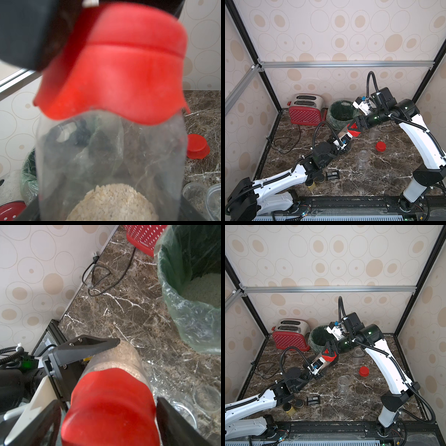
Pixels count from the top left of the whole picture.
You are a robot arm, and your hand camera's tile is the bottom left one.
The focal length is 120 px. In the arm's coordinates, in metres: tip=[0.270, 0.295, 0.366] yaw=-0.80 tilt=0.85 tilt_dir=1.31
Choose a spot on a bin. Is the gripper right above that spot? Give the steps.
Bin: pixel (199, 332)
Spot straight below the gripper: (108, 405)
Offset right in the image ≈ 0.077 m
Offset up in the image ≈ 0.071 m
Image right, in the arm's axes = (cos(yaw), sin(yaw)) = (cos(-0.80), sin(-0.80)) = (0.697, -0.717)
Image up, in the arm's axes = (-sin(yaw), cos(yaw)) = (0.717, 0.697)
Move = offset right × image right + offset up × image up = 0.077 × (0.697, -0.717) + 0.071 × (0.717, 0.697) = (0.105, -0.006) m
Target = tip + move = (0.270, 0.295) + (0.105, -0.006) = (0.375, 0.289) m
Distance to move = √(0.105² + (-0.006)²) = 0.105 m
Lined up (within 0.02 m)? 0.105 ≥ 0.02, so no
